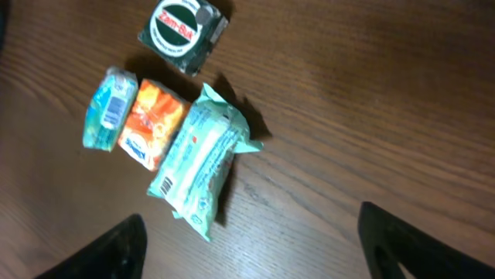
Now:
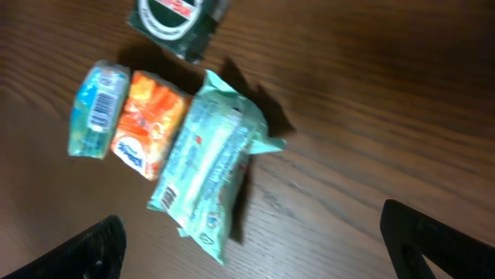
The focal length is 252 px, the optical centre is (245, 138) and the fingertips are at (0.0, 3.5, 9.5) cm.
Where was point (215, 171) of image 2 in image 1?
[206, 165]
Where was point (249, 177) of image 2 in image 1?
[233, 172]
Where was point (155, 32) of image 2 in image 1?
[162, 49]
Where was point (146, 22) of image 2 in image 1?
[154, 40]
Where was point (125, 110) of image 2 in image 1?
[133, 111]
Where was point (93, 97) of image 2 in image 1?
[107, 99]
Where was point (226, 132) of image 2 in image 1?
[216, 134]
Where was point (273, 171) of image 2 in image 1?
[252, 167]
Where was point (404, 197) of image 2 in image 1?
[352, 191]
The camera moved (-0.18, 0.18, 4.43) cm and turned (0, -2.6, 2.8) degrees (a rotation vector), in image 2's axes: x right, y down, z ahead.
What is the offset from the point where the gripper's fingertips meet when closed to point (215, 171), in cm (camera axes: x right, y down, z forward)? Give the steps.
In image 1: (206, 165)
Lens distortion: small
With the camera's turn undone = (206, 165) rotated by (0, 2.6, -2.8) degrees = (219, 166)
Parallax in y = 166 - 171 = -5 px, too small to triangulate
Depth: about 16.8 cm
Right of the camera = (x - centre x) * depth / focal length = (215 - 245) * 16.8 / 252 = -2.0 cm
Down from the camera = (y - centre y) * depth / focal length = (171 - 138) * 16.8 / 252 = 2.2 cm
From the fingertips = (right, down, depth) - fingertips = (-2.0, 2.2, 16.8) - (0.0, 3.5, 9.5) = (-2.0, -1.3, 7.3) cm
Is that point where the fingertips would close? no
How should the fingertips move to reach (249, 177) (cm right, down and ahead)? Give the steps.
In image 1: (233, 172)
Lens distortion: small
With the camera's turn undone = (233, 172) rotated by (0, 2.6, -2.8) degrees = (246, 172)
Parallax in y = 172 - 177 = -5 px, too small to triangulate
Depth: about 19.6 cm
Right of the camera = (x - centre x) * depth / focal length = (249 - 245) * 19.6 / 252 = 0.3 cm
Down from the camera = (y - centre y) * depth / focal length = (177 - 138) * 19.6 / 252 = 3.0 cm
From the fingertips = (right, down, depth) - fingertips = (0.3, 3.0, 19.6) - (0.0, 3.5, 9.5) = (0.3, -0.5, 10.1) cm
Is that point where the fingertips would close? no
